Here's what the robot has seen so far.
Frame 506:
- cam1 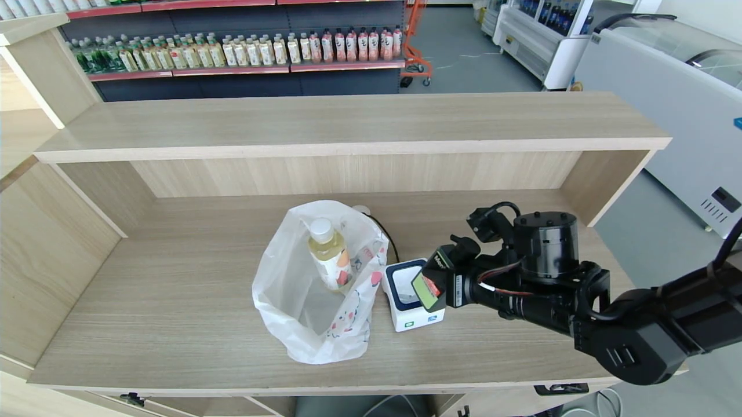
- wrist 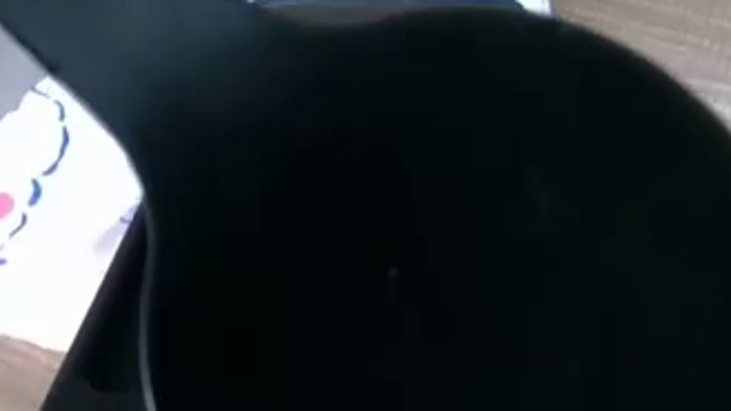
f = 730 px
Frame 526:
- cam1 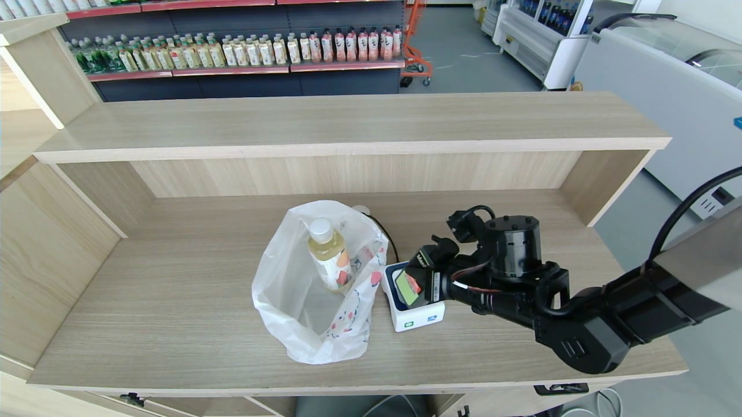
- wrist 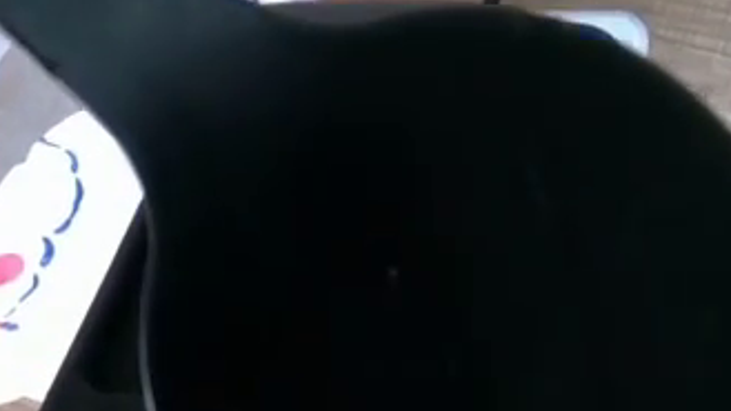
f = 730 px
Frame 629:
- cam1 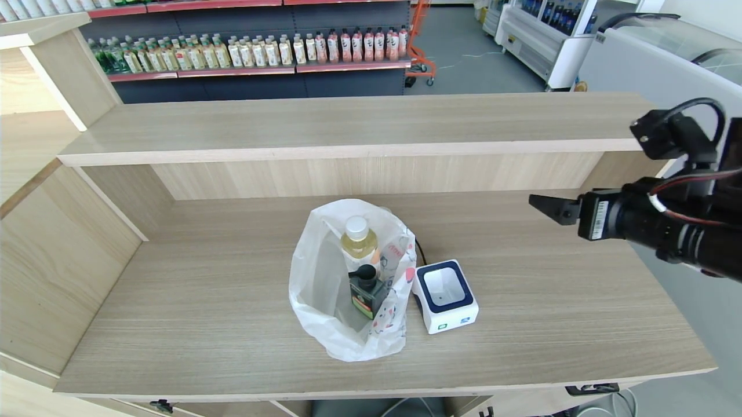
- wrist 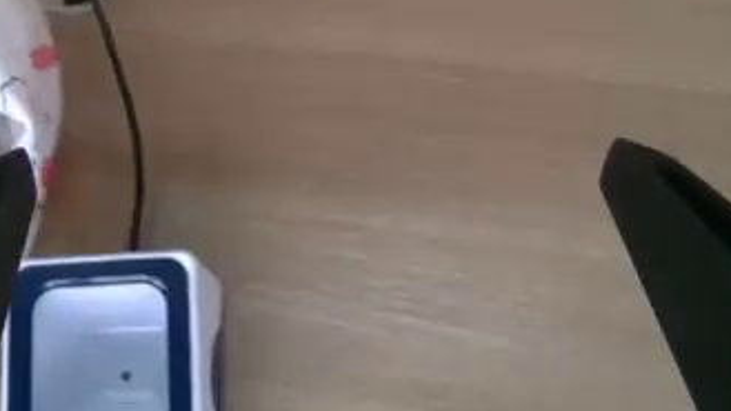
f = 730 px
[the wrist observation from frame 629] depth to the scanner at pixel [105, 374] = 30.9 cm
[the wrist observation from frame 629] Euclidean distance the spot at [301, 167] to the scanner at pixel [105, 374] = 16.5 cm
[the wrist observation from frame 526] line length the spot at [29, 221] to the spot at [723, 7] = 21.1 cm
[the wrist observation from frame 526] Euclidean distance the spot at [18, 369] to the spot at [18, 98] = 11.9 cm
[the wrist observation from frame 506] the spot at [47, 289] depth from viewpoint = 25.3 cm
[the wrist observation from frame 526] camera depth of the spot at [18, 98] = 28.4 cm
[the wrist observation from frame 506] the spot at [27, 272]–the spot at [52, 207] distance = 2.9 cm
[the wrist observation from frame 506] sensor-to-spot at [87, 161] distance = 22.8 cm
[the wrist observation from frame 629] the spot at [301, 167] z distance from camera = 41.7 cm
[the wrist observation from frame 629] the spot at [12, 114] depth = 34.4 cm
